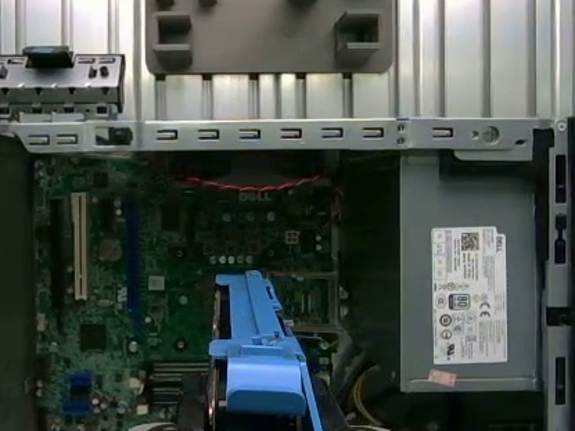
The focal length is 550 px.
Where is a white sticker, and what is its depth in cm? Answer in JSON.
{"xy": [469, 254], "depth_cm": 30.8}
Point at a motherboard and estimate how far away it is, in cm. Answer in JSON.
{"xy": [136, 237], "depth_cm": 44.4}
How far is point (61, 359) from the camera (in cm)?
44.8
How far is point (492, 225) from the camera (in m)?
0.31
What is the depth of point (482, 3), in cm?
46.3
